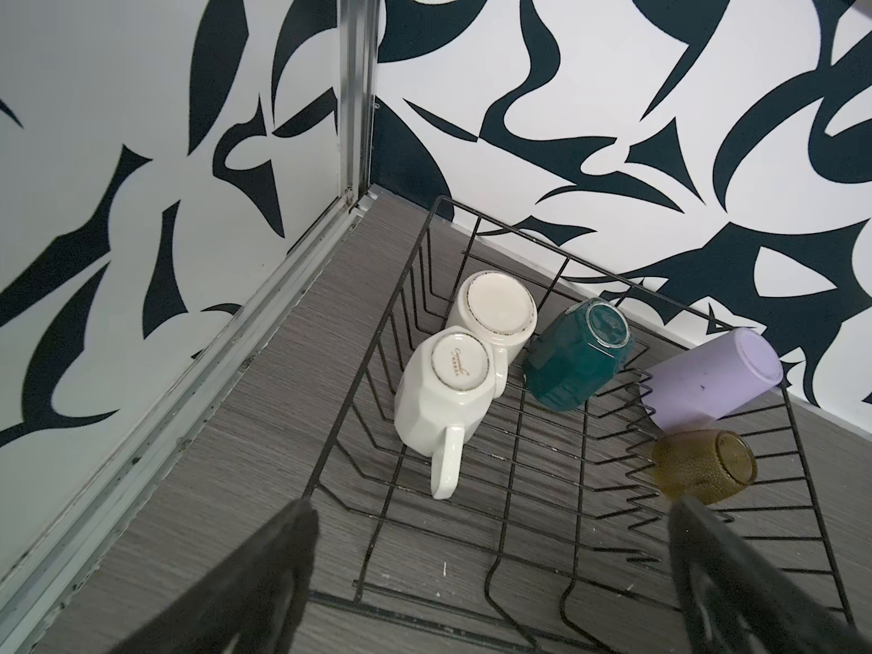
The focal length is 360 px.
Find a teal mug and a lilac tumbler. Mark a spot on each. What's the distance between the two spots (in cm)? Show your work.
Teal mug: at (574, 356), depth ~ 34.3 cm
Lilac tumbler: at (712, 373), depth ~ 38.1 cm
Offset across the image ~ 15.5 cm
Depth offset = 38.1 - 34.3 = 3.8 cm
Distance = sqrt(offset across the image**2 + depth offset**2) = sqrt(15.5**2 + 3.8**2) = 16.0 cm
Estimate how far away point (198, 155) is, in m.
0.29
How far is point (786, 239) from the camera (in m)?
0.46
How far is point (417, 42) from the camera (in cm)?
40.8
